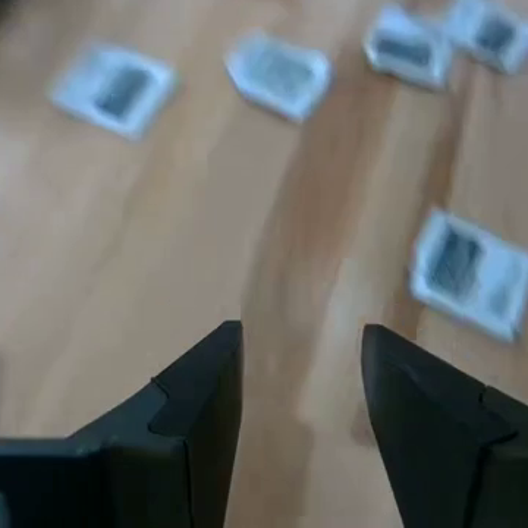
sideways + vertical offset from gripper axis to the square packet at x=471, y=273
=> 9.5cm right, 3.1cm down.
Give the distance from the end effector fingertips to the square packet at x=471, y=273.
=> 16.7cm.
